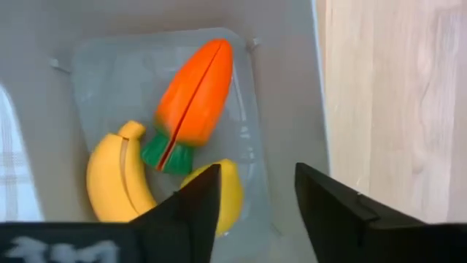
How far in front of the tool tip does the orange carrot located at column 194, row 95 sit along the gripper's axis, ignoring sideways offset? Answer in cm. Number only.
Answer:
3.4
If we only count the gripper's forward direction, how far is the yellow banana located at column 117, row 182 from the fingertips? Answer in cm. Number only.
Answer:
1.3
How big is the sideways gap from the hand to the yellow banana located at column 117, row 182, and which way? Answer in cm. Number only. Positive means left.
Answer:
7.4
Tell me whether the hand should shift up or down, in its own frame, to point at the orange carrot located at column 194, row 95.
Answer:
up
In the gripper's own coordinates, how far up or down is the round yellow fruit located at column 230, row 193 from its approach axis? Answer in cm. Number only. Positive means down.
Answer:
2.6
